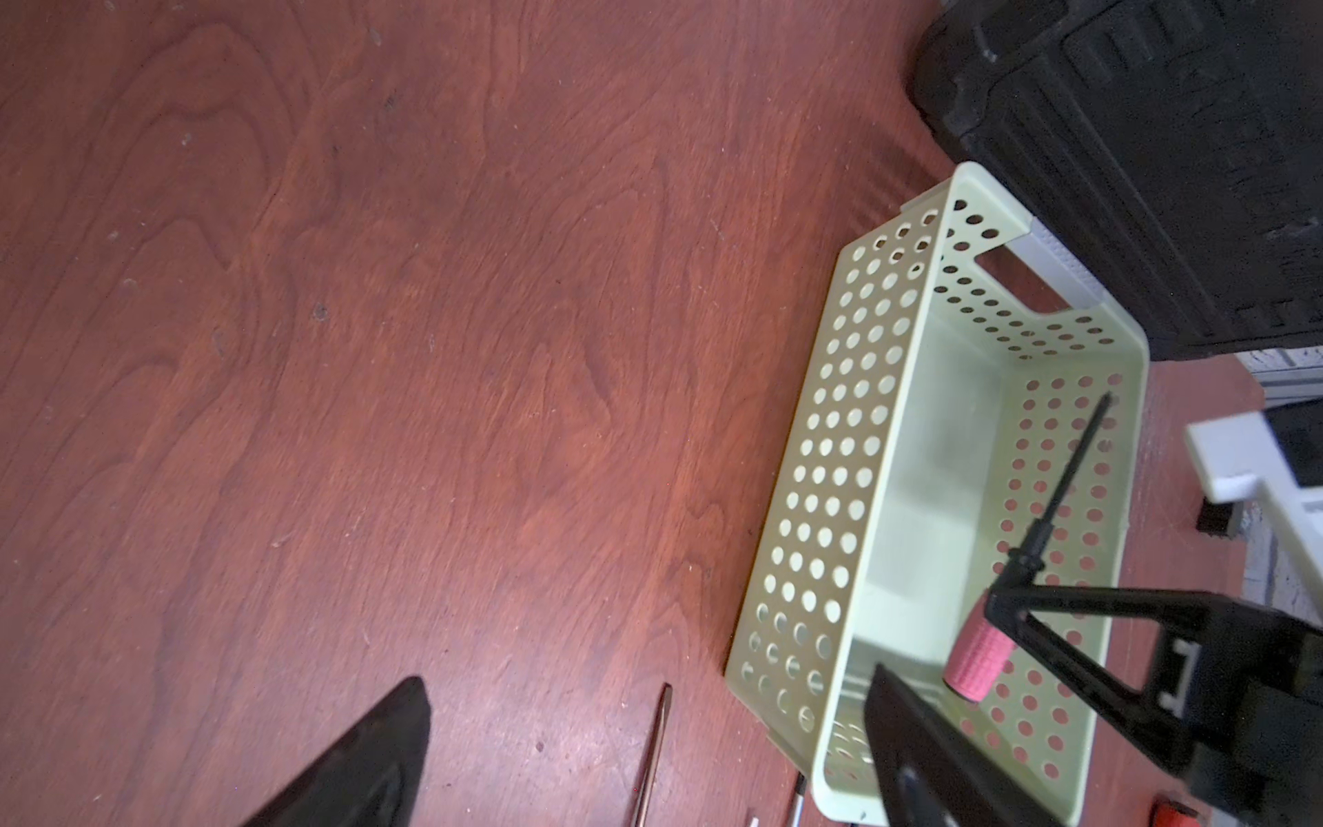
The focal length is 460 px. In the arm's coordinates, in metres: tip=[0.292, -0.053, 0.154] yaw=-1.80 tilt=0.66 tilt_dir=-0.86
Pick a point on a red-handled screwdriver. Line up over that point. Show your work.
Red-handled screwdriver: at (980, 650)
Spot straight below the gripper: (532, 543)
Offset right in the image ≈ 0.222 m
Offset up in the image ≈ -0.059 m
Image right, in the arm's axes = (cos(yaw), sin(yaw)) = (cos(-1.80), sin(-1.80)) = (-0.227, -0.974)
Image up, in the arm's axes = (-sin(yaw), cos(yaw)) = (0.974, -0.227)
Move = offset right × image right + offset up × image up = 0.222 × (-0.227, -0.974) + (-0.059) × (0.974, -0.227) = (-0.108, -0.203) m
Target = tip + move = (0.292, -0.053) + (-0.108, -0.203) = (0.184, -0.256) m
Length of the move = √((-0.108)² + (-0.203)²) = 0.230 m
Lined up already (within 0.02 m)? 0.230 ≥ 0.02, so no
